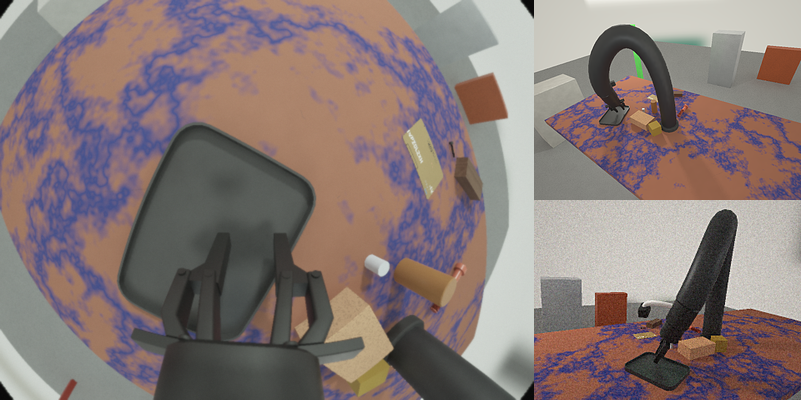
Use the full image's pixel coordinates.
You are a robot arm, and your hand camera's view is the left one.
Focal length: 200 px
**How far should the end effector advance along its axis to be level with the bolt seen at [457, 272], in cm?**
Roughly 2.3 centimeters

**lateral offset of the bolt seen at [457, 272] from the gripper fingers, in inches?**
Right 12.9 inches

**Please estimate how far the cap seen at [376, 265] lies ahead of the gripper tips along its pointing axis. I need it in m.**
Roughly 0.007 meters

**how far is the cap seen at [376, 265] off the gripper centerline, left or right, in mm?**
Right 111 millimeters

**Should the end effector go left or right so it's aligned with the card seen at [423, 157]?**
Right

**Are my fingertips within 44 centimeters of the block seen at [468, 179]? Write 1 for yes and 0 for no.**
1

